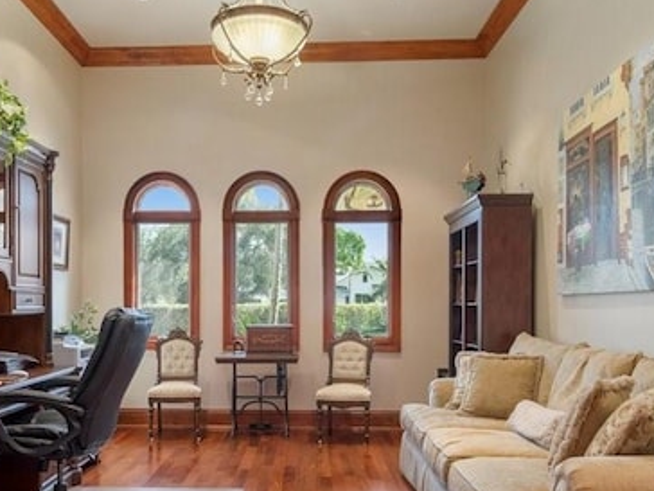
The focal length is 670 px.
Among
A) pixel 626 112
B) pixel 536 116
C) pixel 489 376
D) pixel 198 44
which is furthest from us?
pixel 198 44

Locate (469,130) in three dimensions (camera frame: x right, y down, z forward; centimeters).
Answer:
(138, -112, 662)

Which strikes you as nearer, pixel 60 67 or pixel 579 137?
pixel 579 137

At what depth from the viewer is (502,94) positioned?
6.05 metres

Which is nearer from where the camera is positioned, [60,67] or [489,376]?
[489,376]

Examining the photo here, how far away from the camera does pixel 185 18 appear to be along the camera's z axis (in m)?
5.89

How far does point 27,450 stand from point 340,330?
370 centimetres

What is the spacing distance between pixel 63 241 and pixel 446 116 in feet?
12.5

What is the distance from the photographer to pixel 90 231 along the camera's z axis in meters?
6.56

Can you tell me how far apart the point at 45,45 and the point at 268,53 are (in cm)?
274

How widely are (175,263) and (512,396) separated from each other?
3.69m

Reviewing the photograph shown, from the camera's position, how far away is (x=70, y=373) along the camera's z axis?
166 inches

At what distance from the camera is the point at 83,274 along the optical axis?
257 inches

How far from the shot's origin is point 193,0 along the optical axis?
5.53 metres

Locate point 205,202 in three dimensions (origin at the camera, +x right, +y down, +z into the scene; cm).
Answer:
(-121, -43, 659)

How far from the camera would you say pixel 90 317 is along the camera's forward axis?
6345 millimetres

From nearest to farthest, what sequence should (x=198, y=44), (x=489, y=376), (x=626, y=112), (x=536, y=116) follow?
1. (x=626, y=112)
2. (x=489, y=376)
3. (x=536, y=116)
4. (x=198, y=44)

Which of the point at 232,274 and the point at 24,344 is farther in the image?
the point at 232,274

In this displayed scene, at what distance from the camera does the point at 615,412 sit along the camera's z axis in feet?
8.95

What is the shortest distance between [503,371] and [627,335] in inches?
34.4

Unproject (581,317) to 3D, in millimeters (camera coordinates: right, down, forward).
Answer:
(1562, 445, 4237)

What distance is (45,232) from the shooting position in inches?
178

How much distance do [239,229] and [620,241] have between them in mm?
3844
